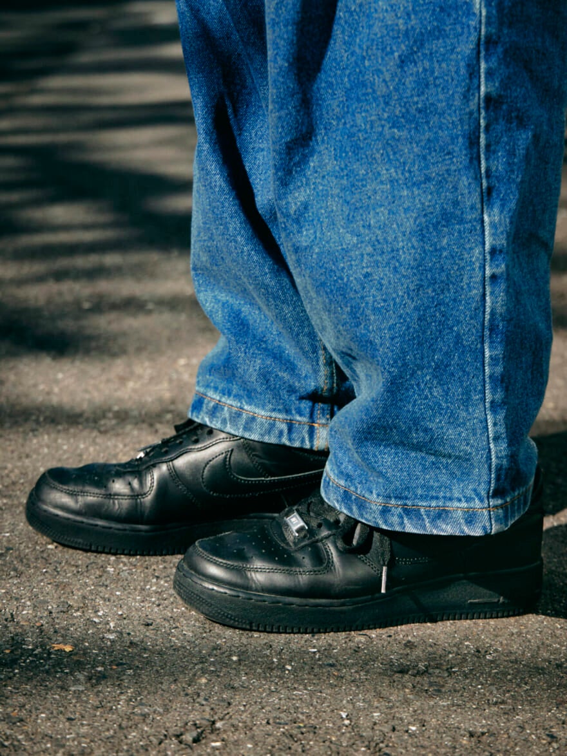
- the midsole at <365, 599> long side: 28 cm
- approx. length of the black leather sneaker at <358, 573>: 29 cm
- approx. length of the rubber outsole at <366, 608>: 28 cm
